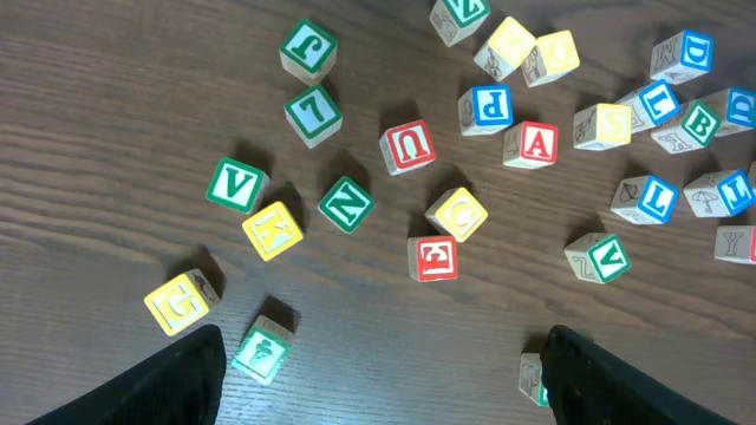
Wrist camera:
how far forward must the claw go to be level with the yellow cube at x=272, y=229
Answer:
approximately 6.0 in
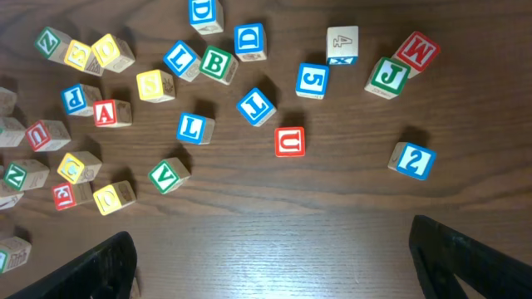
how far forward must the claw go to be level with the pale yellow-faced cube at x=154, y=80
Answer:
approximately 9.3 in
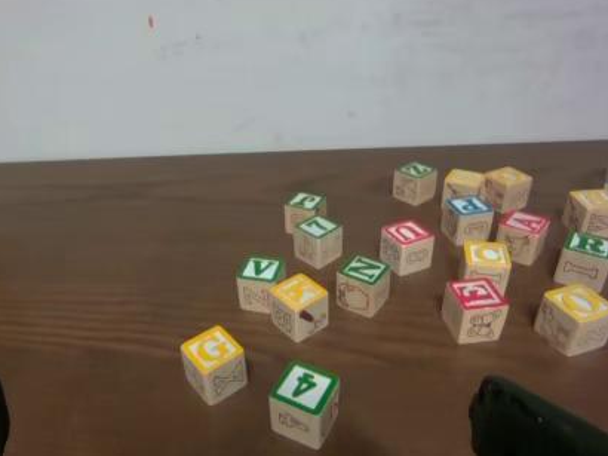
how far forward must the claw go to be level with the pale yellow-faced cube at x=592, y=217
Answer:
approximately 11.2 in
